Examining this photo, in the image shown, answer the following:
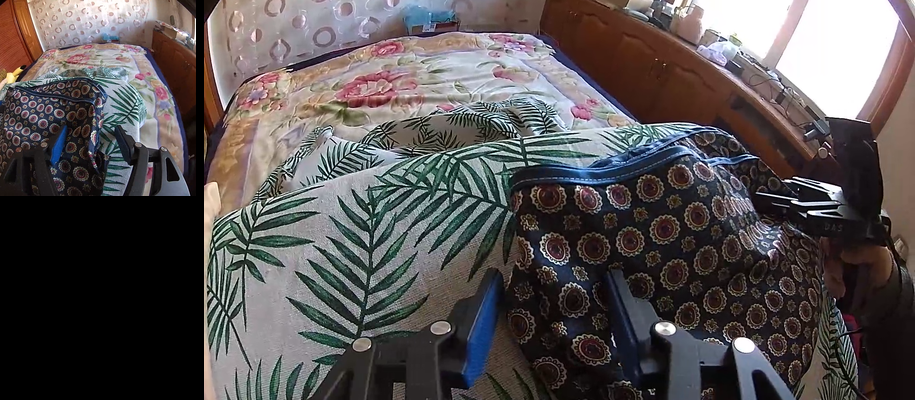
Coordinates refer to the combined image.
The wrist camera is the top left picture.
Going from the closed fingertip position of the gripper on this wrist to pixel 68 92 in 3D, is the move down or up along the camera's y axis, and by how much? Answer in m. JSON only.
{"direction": "up", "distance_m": 0.054}

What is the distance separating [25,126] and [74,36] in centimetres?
196.0

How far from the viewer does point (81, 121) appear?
0.126 meters

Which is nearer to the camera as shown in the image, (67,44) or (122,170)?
(122,170)

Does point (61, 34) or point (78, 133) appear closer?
point (78, 133)

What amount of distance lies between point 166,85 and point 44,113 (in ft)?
2.432

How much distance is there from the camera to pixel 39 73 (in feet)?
2.499

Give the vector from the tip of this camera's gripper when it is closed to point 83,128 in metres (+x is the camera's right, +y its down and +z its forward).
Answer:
(-0.012, -0.003, -0.010)

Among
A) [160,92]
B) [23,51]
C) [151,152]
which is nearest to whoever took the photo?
[151,152]

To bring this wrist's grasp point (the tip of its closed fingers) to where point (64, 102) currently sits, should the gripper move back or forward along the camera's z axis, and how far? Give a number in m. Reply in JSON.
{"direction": "forward", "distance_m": 0.030}

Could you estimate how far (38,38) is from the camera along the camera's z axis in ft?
4.892

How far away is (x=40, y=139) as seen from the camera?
121mm

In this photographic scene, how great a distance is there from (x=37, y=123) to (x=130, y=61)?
32.96 inches

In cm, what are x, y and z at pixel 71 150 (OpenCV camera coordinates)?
(-3.4, 6.6, 10.2)

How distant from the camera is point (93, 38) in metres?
1.560

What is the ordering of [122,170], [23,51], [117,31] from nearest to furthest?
[122,170] → [23,51] → [117,31]

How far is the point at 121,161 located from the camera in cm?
10.3

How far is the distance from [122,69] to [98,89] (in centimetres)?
57.3

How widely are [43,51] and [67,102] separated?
7.779 feet

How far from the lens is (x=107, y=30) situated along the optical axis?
1.412 metres

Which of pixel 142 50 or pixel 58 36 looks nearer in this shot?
pixel 142 50

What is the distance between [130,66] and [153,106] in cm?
39.6

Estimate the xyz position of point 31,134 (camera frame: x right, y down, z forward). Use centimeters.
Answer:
(-11.6, 6.4, 12.3)

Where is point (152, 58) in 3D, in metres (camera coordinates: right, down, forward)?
(0.616, -0.453, 0.839)

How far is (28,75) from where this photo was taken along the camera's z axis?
73.4cm

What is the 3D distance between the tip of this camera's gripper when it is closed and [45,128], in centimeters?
8.4

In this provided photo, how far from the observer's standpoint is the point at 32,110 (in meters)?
0.149
